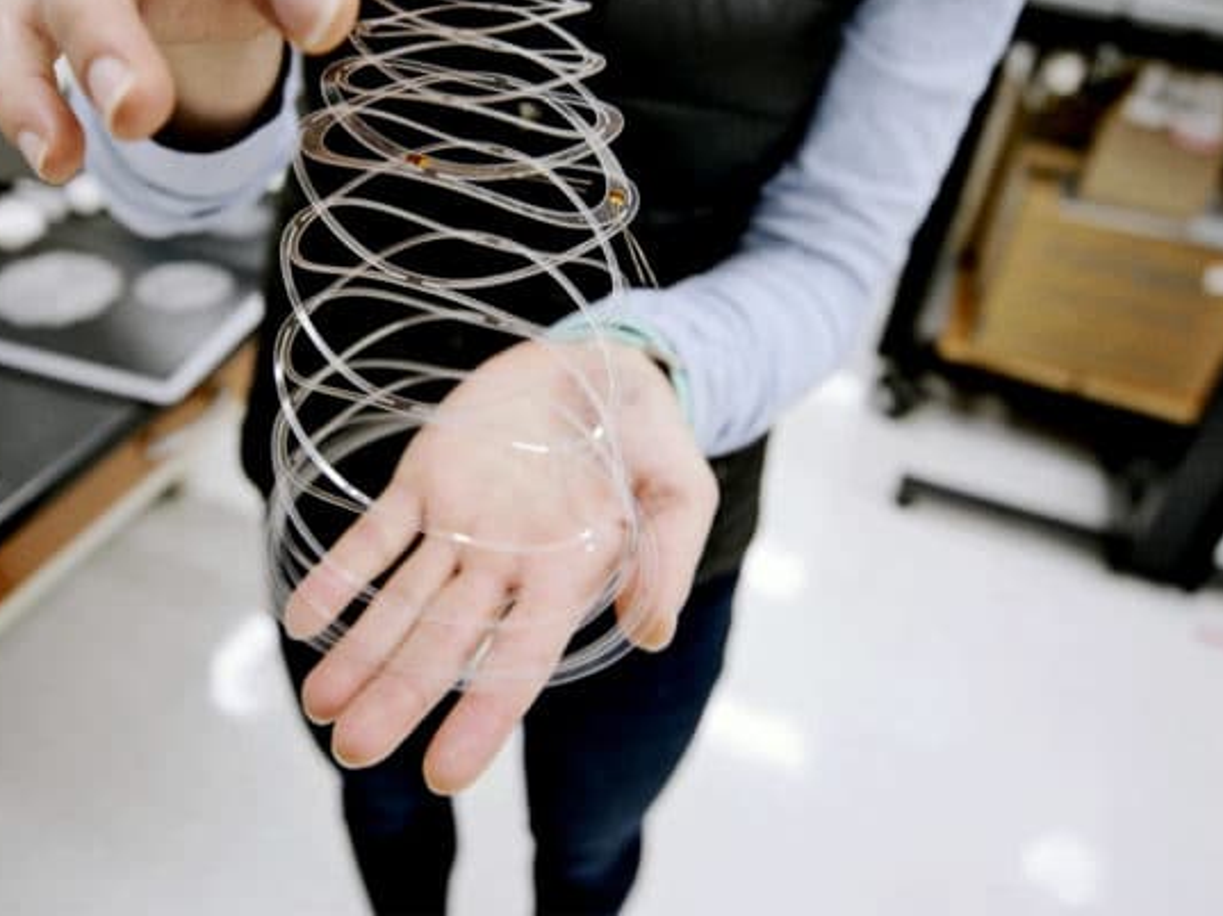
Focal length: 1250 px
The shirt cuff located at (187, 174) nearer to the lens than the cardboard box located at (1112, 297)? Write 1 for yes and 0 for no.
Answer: 1
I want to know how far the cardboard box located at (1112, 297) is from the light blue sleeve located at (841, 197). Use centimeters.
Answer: I get 97.5cm.
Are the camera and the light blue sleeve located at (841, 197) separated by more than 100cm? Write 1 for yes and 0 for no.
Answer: 0
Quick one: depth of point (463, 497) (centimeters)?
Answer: 57.9cm from the camera.
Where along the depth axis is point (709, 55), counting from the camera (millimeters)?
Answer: Roughly 628mm from the viewpoint.
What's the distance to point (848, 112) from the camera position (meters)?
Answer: 0.640m from the camera.
